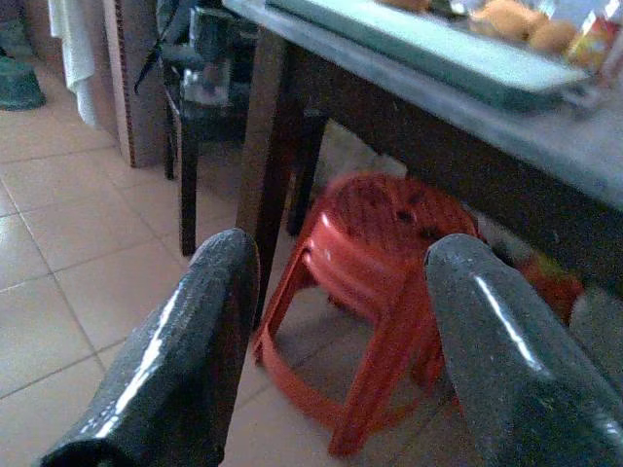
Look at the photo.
Question: I want to know how far the red stool at (379, 253) is from the camera.
Options: 901mm | 555mm
Answer: 555mm

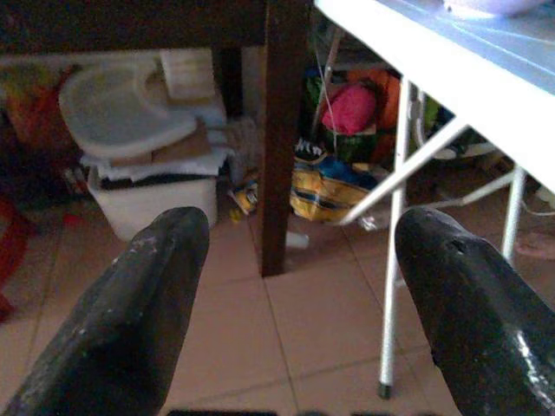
Question: I want to know how far the spot at (128, 248) is from the camera.
Options: 74mm | 162mm
Answer: 74mm

